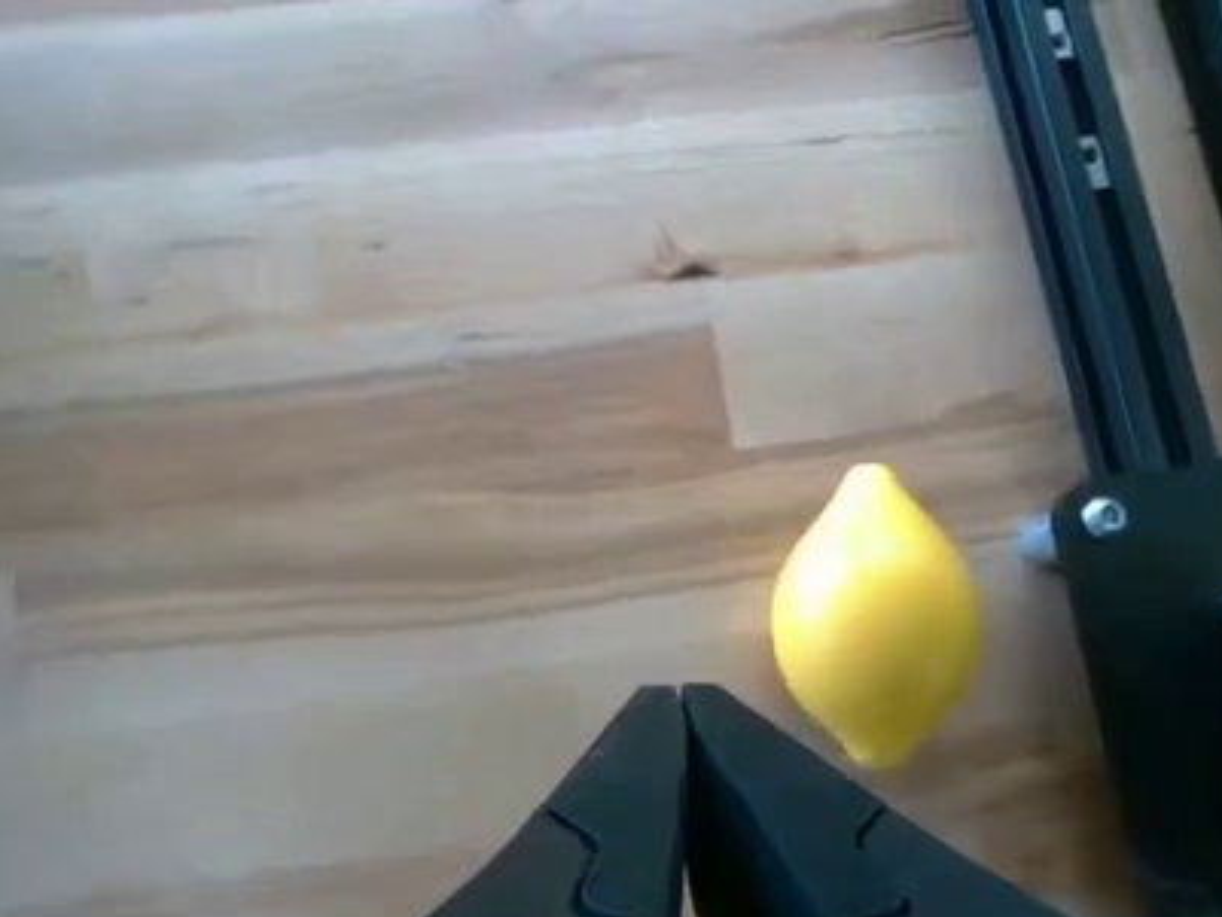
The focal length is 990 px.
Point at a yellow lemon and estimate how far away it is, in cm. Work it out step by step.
Pixel: (876, 610)
Edges: (799, 541), (958, 701)
Apparent size = √((958 − 799)² + (701 − 541)²) = 226 px
Actual size ≈ 4.8 cm
Distance from the camera = focal length × actual size / apparent size = 990 × 4.8 / 226 = 21.0 cm
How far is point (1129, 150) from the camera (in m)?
0.247
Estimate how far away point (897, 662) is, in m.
0.201
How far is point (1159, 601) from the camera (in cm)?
21.7
